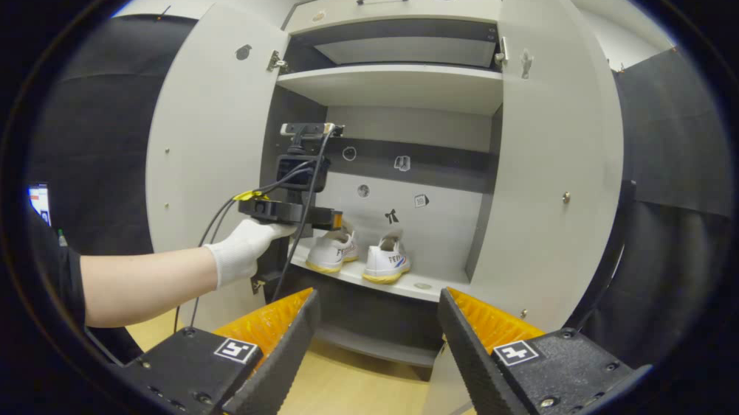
Taking the spot at <342, 343> as the reference, the spot at <303, 117> is farther away by 0.133 meters.
Between the spot at <237, 316> and the spot at <432, 181>, the one more in the foreground is the spot at <237, 316>.
From the camera's viewpoint, the farther of the spot at <568, 251> and the spot at <364, 208> is the spot at <364, 208>.
The direct distance between the spot at <303, 117> and the spot at <342, 343> works out to 0.655 meters.
